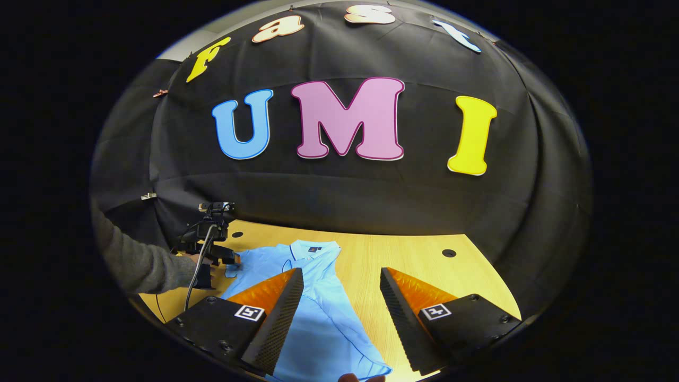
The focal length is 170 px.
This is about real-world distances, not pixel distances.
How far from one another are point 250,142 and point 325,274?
54.4 cm

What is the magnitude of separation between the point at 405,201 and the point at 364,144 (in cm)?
25.5

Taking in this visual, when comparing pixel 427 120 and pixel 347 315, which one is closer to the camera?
pixel 347 315

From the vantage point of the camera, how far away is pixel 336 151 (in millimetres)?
499

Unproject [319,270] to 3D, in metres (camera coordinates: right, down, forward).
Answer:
(-0.058, 0.236, 0.430)

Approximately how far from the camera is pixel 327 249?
0.54 m

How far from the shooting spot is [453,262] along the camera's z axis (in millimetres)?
405

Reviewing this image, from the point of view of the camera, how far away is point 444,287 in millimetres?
312

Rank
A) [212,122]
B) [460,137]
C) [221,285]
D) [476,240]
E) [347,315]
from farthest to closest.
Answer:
[476,240], [212,122], [460,137], [221,285], [347,315]

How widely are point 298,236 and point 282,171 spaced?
290mm

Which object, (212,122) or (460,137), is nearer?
(460,137)

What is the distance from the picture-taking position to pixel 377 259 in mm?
485

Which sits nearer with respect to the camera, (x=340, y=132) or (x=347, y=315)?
(x=347, y=315)

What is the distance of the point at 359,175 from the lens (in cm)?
52.7

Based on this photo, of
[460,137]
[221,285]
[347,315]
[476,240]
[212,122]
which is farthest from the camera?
[476,240]

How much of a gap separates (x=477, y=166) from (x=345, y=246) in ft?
1.85

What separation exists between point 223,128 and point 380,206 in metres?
0.68

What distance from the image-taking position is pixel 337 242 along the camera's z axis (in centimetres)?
59.4

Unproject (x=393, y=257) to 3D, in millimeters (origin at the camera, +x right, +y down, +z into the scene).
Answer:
(169, 221, 488)

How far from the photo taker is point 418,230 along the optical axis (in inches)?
23.37

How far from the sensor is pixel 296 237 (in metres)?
0.63

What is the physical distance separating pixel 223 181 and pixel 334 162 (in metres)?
0.50

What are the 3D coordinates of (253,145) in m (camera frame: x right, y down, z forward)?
(-0.303, -0.201, 0.521)
